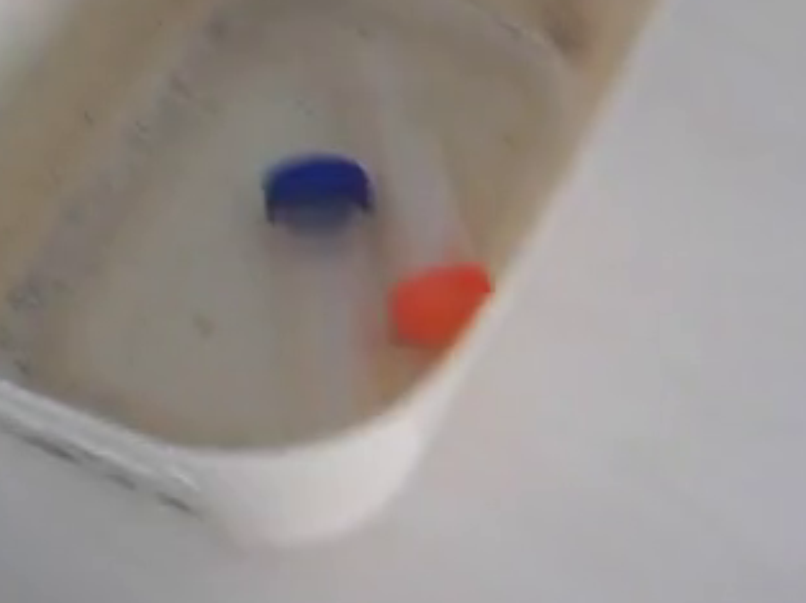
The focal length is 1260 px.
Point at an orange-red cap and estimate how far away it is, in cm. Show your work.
Position in the image: (435, 298)
Opposite edges: (394, 329), (490, 281)
Span in pixels = √((490 − 394)² + (329 − 281)²) = 107 px
Physical span ≈ 3.6 cm
Depth = focal length × physical span ÷ span in pixels = 1260 × 3.6 ÷ 107 = 42.4 cm
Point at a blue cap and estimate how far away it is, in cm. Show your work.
Position in the image: (319, 186)
Opposite edges: (263, 193), (373, 193)
Span in pixels = 373 − 263 = 110 px
Physical span ≈ 3.8 cm
Depth = focal length × physical span ÷ span in pixels = 1260 × 3.8 ÷ 110 = 43.5 cm
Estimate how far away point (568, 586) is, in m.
0.40
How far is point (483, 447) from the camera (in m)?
0.42
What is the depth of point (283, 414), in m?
0.41
